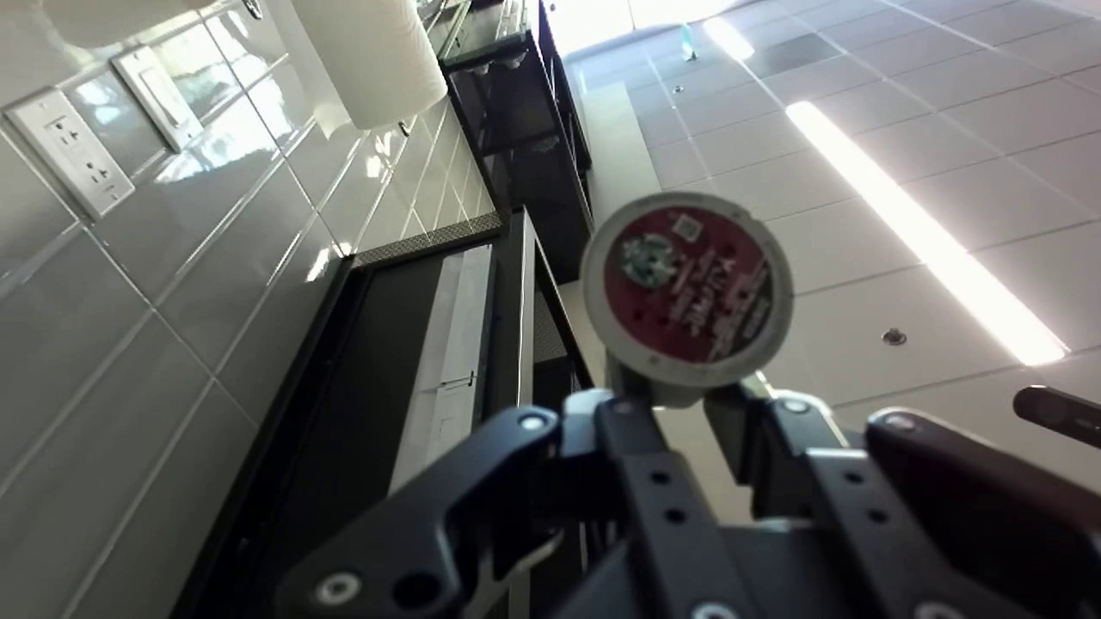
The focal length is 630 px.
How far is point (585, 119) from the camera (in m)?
3.736
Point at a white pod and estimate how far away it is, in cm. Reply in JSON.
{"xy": [688, 287], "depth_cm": 13.7}
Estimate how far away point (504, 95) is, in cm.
201.9
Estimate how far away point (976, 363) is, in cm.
176.0
